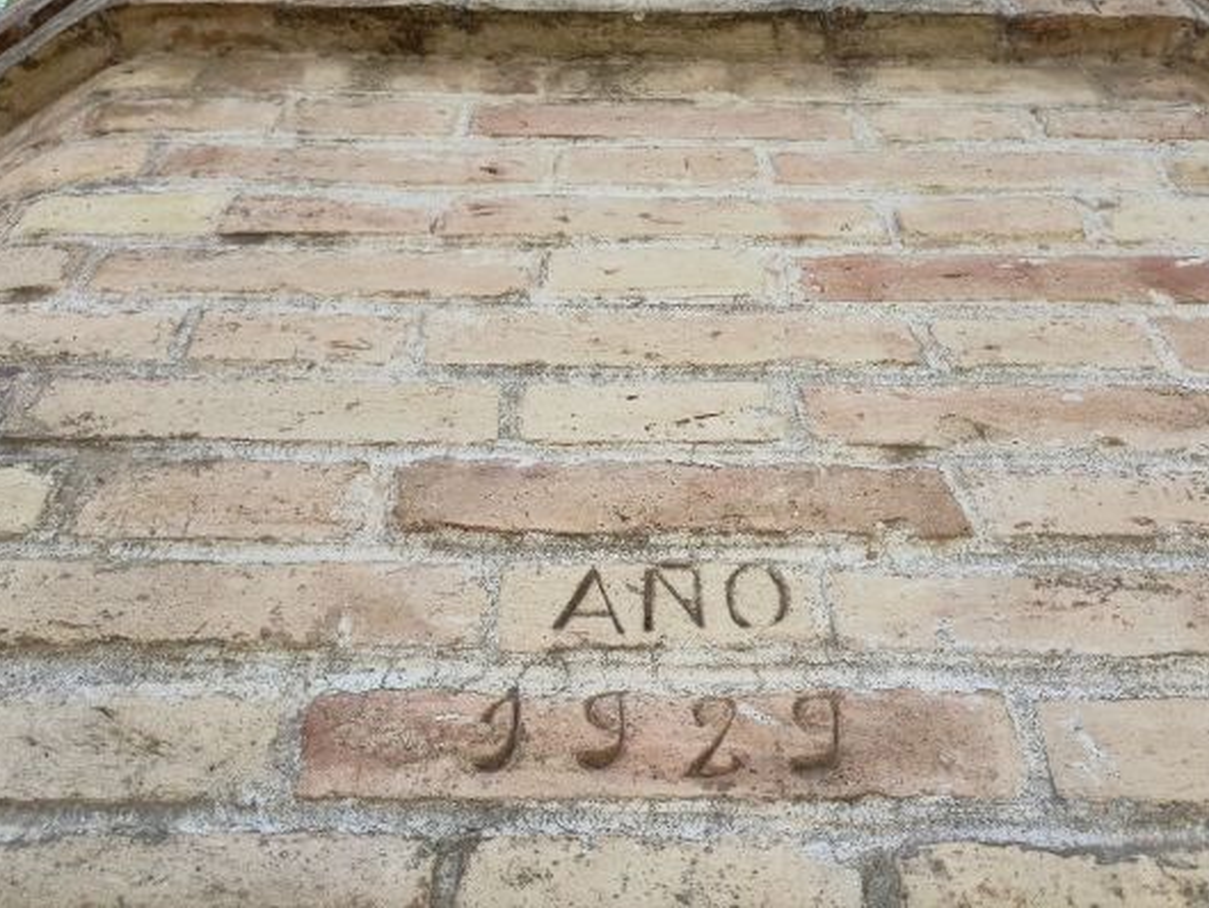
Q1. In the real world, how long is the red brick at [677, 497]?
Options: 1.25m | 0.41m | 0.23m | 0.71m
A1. 0.23m

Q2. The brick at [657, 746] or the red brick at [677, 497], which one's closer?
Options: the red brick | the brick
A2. the brick

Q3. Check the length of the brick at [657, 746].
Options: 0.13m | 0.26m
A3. 0.26m

